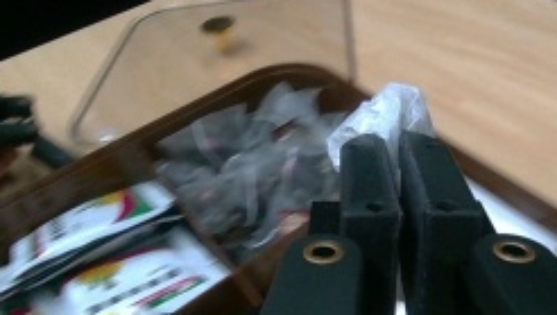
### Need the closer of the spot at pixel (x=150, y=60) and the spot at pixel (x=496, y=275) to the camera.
the spot at pixel (x=496, y=275)

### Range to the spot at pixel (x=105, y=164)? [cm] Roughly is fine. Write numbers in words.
thirty-one centimetres

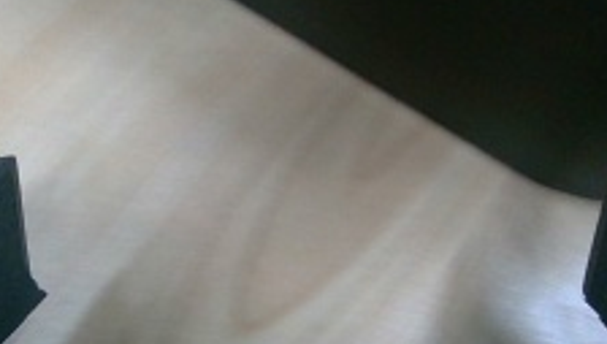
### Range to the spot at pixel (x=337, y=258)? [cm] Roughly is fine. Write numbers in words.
eleven centimetres

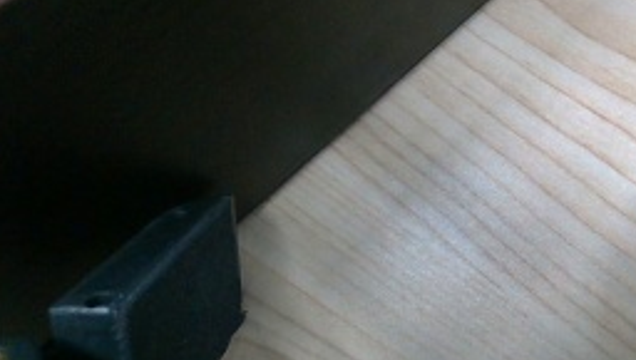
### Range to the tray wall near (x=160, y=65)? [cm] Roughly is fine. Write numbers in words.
seven centimetres

